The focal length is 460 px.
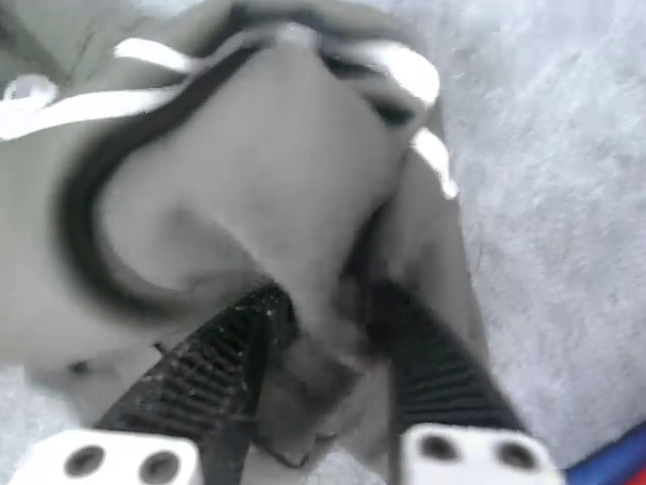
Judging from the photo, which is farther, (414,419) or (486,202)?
(486,202)

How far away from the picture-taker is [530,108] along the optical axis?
12.6 centimetres

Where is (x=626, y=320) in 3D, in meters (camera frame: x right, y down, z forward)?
(0.103, 0.028, 0.153)

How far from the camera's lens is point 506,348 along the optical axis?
0.521 feet

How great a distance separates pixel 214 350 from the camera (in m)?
0.104

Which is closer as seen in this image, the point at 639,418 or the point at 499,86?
the point at 499,86

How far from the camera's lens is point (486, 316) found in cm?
15.4

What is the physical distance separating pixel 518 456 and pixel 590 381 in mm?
112

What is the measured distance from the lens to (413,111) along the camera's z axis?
0.118 meters

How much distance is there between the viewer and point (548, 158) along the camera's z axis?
13.1 cm

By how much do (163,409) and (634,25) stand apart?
0.143 meters

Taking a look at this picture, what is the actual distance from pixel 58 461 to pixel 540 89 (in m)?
0.135

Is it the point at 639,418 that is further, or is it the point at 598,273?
the point at 639,418

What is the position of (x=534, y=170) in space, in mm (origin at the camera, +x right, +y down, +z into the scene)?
(63, -19, 133)

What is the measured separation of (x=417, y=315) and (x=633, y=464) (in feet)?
0.391

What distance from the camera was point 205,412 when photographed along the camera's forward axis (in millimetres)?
86

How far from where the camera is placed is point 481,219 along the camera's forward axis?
13.9 cm

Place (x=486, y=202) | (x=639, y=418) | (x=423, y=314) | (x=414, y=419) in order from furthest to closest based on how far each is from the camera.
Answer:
1. (x=639, y=418)
2. (x=486, y=202)
3. (x=423, y=314)
4. (x=414, y=419)

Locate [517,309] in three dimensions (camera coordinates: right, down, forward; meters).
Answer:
(0.066, 0.024, 0.153)

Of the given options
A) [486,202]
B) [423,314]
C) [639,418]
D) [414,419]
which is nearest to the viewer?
[414,419]

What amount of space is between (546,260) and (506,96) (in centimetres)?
5.4

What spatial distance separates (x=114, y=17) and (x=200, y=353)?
87mm

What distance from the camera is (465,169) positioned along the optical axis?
0.133 metres
